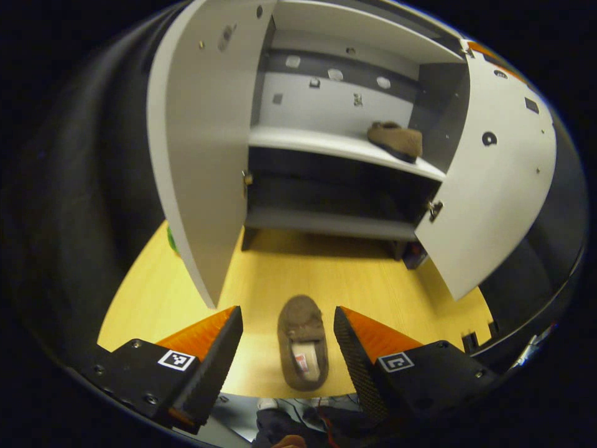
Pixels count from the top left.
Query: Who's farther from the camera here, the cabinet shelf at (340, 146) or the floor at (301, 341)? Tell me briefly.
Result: Looks like the cabinet shelf.
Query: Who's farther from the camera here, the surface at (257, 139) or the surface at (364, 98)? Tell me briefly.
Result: Looks like the surface at (364, 98).
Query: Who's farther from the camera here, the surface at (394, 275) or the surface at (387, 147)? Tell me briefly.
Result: Looks like the surface at (394, 275).
